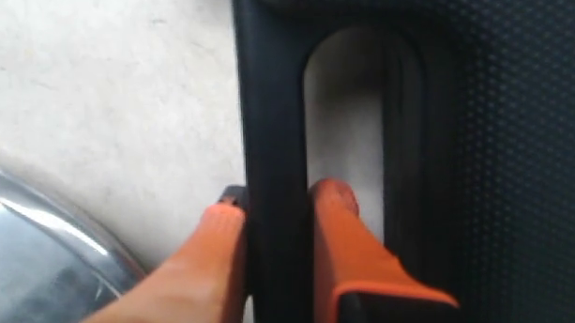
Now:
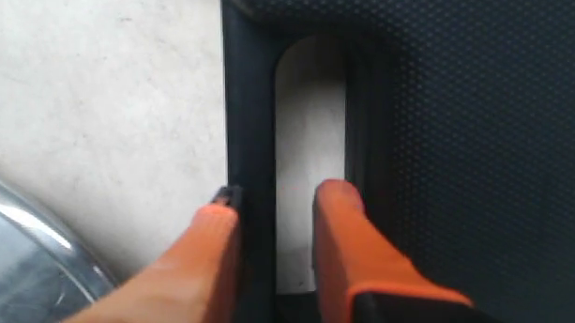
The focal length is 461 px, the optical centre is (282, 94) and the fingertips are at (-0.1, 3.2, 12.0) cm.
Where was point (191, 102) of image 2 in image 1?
[228, 111]
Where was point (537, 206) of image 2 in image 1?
out of view
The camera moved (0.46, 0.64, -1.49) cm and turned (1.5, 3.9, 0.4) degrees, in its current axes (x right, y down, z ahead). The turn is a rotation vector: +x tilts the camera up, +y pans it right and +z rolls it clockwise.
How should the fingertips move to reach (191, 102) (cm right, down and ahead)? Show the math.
Match in image 1: (228, 111)
Lens distortion: small
With the camera's turn undone = (228, 111) rotated by (-1.5, -3.9, -0.4) degrees = (196, 124)
Disparity in y = 124 − 102 = 22 px
Pixels from centre = 124 − 94 = 30 px
Depth = (focal length × move down − pixels from centre × move ahead) / disparity = (461 × 0.64 − 30 × (-1.49)) / 22 = (295.04 − (-44.7)) / 22 = 339.74 / 22 = 15.4 cm
Right of the camera = (x − centre x) × depth / focal length = (191 − 282) × 15.4 / 461 = -3.0 cm
Down from the camera = (y − centre y) × depth / focal length = (102 − 94) × 15.4 / 461 = 0.3 cm
From the fingertips = (right, down, depth) − fingertips = (-3.0, 0.3, 15.4) − (-0.1, 3.2, 12.0) = (-2.9, -2.9, 3.4) cm
Would the fingertips close on that exact spot? no
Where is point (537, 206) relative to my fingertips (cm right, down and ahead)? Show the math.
Match in image 1: out of view, so can't triangulate
Depth ≈ 11.0 cm
Right of the camera = (x − centre x) × depth / focal length = (537 − 282) × 11.0 / 461 = 6.1 cm
Down from the camera = (y − centre y) × depth / focal length = (206 − 94) × 11.0 / 461 = 2.7 cm
From the fingertips = (right, down, depth) − fingertips = (6.1, 2.7, 11.0) − (-0.1, 3.2, 12.0) = (6.2, -0.5, -1.0) cm
Would the fingertips close on that exact spot? no
